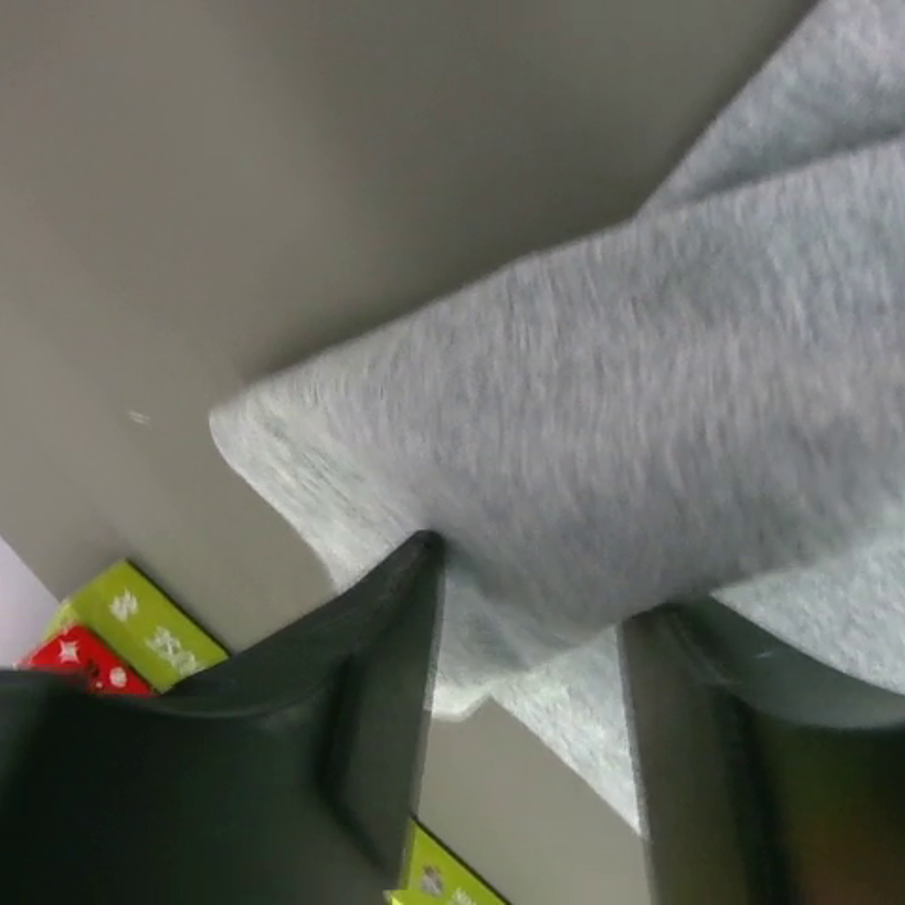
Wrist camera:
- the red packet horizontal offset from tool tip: Left by 12.4 cm.
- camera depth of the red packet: 20.1 cm.
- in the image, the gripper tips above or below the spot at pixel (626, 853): Above.
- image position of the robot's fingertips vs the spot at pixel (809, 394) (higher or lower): Lower.
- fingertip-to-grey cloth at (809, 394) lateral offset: Right by 3.9 cm.
